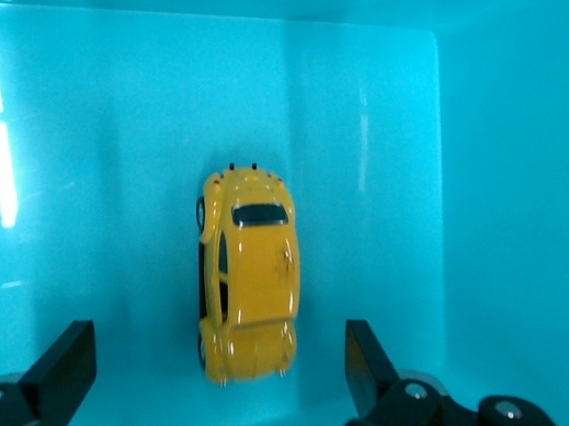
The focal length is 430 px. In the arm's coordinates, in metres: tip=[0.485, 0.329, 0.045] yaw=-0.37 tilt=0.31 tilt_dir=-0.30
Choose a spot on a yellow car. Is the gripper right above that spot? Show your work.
Yellow car: pixel (246, 213)
Where the gripper would land: (215, 319)
Error right in the picture ≈ 0.012 m
Error up in the picture ≈ 0.043 m
Picture right, in the arm's axes = (cos(yaw), sin(yaw)) = (cos(-0.37), sin(-0.37)) = (0.932, -0.362)
Picture up, in the arm's axes = (-sin(yaw), cos(yaw)) = (0.362, 0.932)
Move = error right × picture right + error up × picture up = 0.012 × (0.932, -0.362) + 0.043 × (0.362, 0.932) = (0.027, 0.036) m
Goal = tip + move = (0.485, 0.329) + (0.027, 0.036) = (0.512, 0.365) m
Distance to move = √(0.027² + 0.036²) = 0.045 m
Lined up (within 0.02 m)? 0.045 ≥ 0.02, so no
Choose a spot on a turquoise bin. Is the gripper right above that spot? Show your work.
Turquoise bin: pixel (391, 53)
Where the gripper would land: (215, 319)
Error right in the picture ≈ 0.113 m
Error up in the picture ≈ 0.120 m
Picture right, in the arm's axes = (cos(yaw), sin(yaw)) = (cos(-0.37), sin(-0.37)) = (0.932, -0.362)
Picture up, in the arm's axes = (-sin(yaw), cos(yaw)) = (0.362, 0.932)
Move = error right × picture right + error up × picture up = 0.113 × (0.932, -0.362) + 0.120 × (0.362, 0.932) = (0.149, 0.071) m
Goal = tip + move = (0.485, 0.329) + (0.149, 0.071) = (0.634, 0.400) m
Distance to move = √(0.149² + 0.071²) = 0.165 m
Lined up (within 0.02 m)? 0.165 ≥ 0.02, so no
